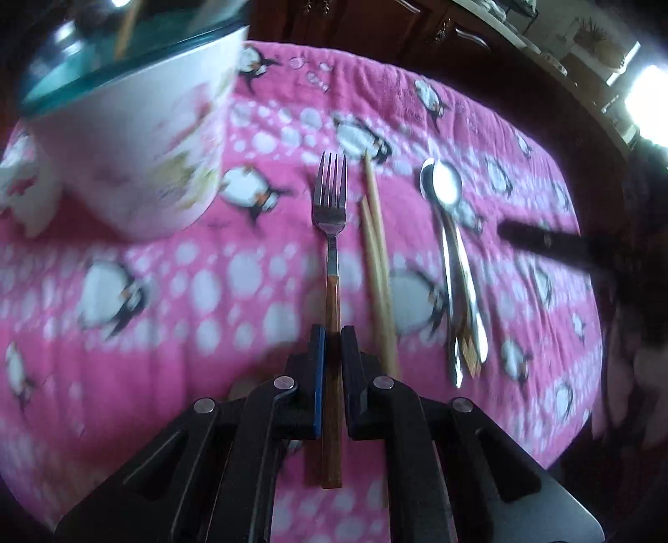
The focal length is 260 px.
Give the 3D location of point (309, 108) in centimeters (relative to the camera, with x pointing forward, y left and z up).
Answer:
(19.6, 1.8, 14.7)

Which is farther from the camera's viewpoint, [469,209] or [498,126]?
[498,126]

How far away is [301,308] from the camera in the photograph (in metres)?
0.14

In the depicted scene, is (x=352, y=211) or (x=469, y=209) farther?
(x=469, y=209)

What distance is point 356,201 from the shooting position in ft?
0.60

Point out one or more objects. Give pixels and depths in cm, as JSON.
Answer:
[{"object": "floral white holder", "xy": [138, 138], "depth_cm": 6.3}, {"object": "gold fork", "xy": [453, 267], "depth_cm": 18.4}]

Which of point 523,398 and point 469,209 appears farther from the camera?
point 469,209

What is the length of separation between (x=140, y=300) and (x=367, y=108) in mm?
243

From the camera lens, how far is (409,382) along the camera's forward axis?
14.0 centimetres

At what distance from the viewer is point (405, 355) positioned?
0.15m

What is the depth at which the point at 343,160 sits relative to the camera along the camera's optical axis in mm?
195

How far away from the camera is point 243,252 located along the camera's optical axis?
14.3cm

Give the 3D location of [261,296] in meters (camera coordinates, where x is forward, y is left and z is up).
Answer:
(0.137, 0.037, -0.013)

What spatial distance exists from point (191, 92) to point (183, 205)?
0.07 meters

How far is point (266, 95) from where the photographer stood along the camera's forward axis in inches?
7.11

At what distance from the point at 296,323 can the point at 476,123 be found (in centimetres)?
31.2

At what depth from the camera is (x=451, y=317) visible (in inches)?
6.54

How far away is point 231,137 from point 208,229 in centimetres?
8.7
